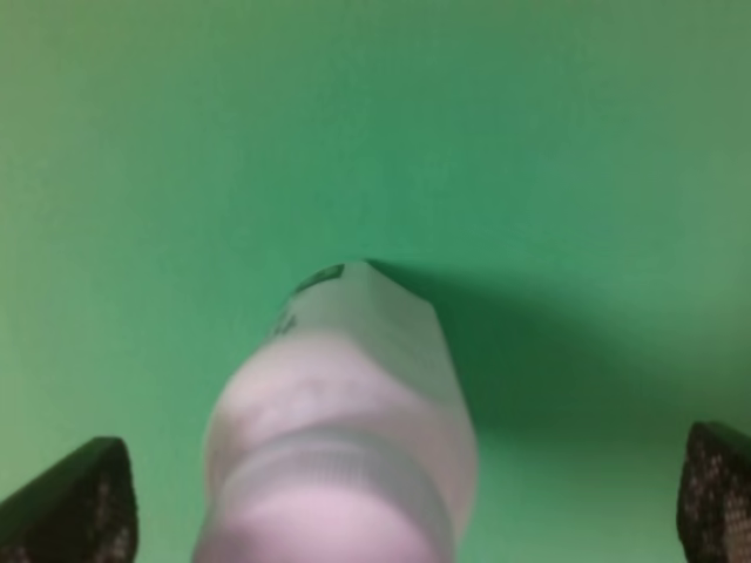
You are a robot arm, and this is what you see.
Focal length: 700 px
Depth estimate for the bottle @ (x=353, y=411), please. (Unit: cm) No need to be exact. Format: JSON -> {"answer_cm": 12}
